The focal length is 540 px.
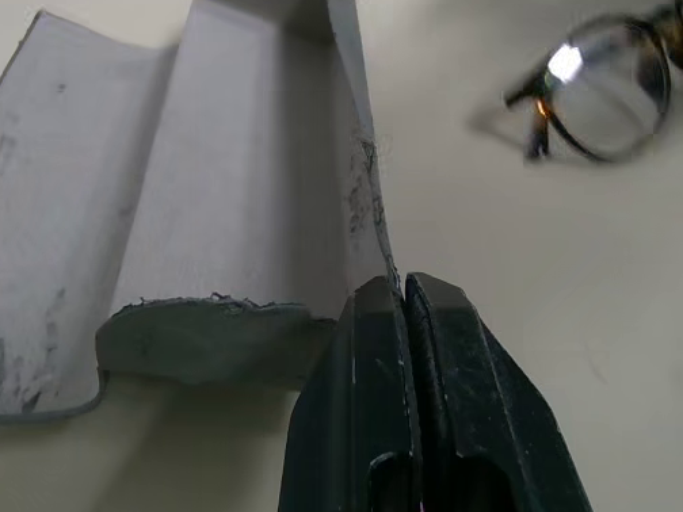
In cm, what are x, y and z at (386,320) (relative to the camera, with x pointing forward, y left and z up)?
(7.5, -0.6, -0.9)

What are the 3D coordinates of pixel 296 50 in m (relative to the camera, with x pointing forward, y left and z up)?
(0.180, 0.015, 0.070)

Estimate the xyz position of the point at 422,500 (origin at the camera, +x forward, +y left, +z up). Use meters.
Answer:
(0.064, -0.010, -0.029)

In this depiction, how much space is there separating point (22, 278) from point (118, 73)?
84 millimetres

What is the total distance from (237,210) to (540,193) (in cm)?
9.7

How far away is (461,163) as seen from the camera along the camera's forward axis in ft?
0.58

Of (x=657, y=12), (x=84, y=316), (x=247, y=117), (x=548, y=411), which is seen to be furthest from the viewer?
(x=657, y=12)

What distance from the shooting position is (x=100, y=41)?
192 millimetres

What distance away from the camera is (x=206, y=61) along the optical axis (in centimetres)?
16.8

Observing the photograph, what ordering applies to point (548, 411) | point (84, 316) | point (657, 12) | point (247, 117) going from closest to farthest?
point (548, 411) < point (84, 316) < point (247, 117) < point (657, 12)

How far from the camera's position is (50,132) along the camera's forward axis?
15.6 cm

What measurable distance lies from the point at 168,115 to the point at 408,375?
0.12 metres

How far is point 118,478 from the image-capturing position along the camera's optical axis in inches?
4.42

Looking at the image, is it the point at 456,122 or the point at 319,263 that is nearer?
the point at 319,263

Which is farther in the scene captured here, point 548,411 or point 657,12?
point 657,12

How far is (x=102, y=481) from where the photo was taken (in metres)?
0.11

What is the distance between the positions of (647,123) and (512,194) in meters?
0.06

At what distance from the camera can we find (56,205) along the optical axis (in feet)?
0.45

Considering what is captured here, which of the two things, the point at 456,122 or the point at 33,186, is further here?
the point at 456,122

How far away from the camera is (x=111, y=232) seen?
0.14 m

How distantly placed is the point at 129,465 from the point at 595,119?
7.02 inches

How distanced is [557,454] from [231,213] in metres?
0.10

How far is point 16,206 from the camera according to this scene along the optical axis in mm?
136
